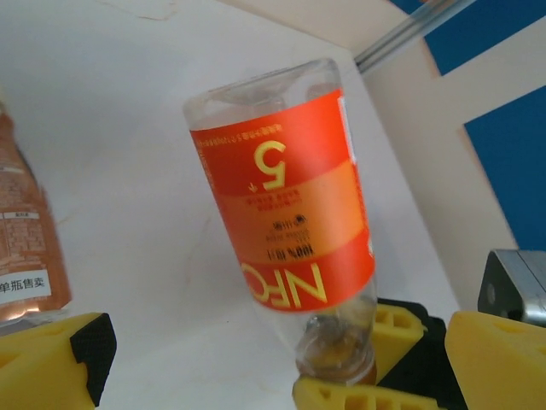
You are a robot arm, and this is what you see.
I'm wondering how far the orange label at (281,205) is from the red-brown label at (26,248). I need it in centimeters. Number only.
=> 15
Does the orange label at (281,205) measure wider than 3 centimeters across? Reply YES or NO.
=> YES
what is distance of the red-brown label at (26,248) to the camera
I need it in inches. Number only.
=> 7
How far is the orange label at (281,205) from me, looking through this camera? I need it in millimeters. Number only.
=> 114
